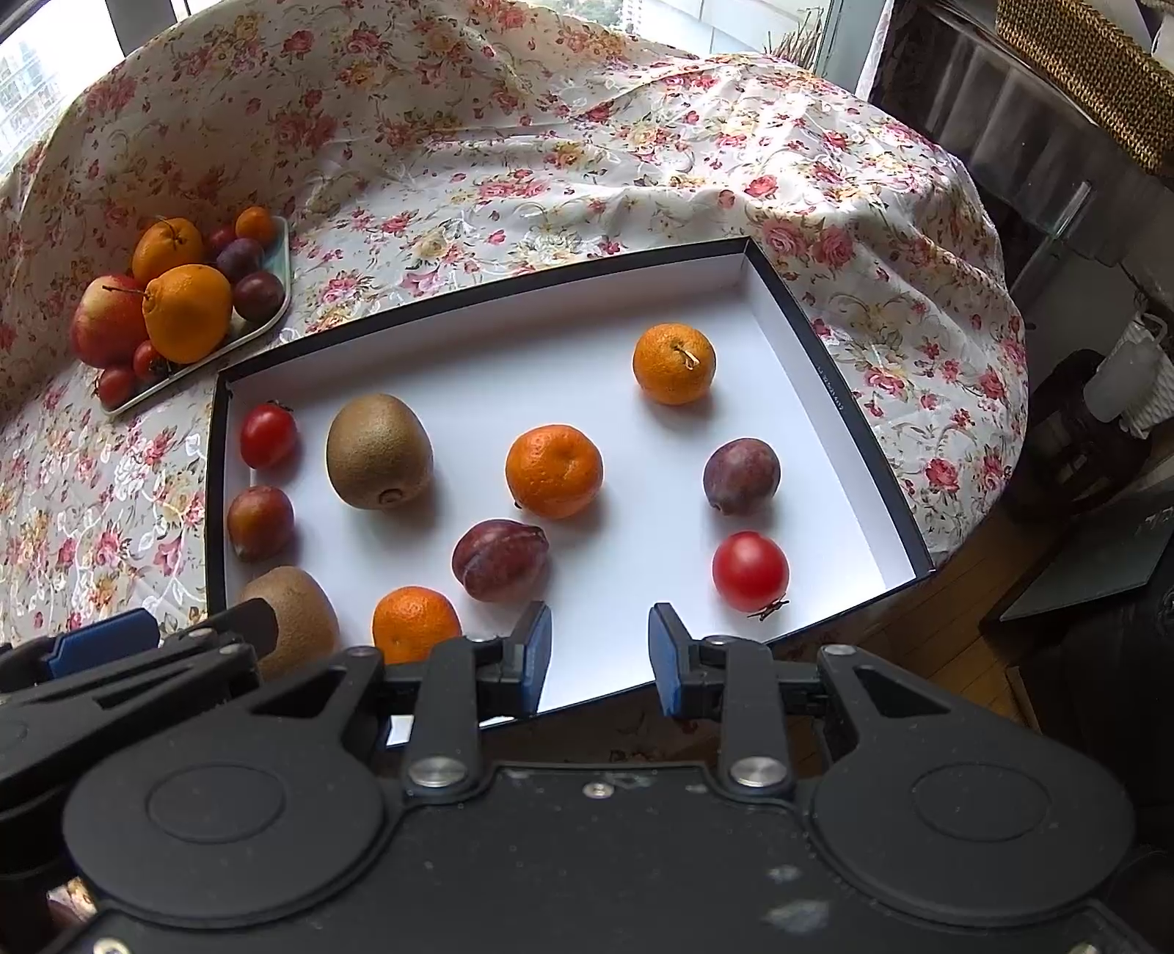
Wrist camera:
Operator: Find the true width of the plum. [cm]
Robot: Around 4.0 centimetres, I'd say.
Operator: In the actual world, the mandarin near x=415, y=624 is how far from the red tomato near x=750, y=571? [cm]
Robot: Approximately 13.8 centimetres.
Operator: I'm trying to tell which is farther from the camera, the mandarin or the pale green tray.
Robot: The pale green tray lies farther out.
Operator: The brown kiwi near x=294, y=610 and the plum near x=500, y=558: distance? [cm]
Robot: Roughly 9.2 centimetres.
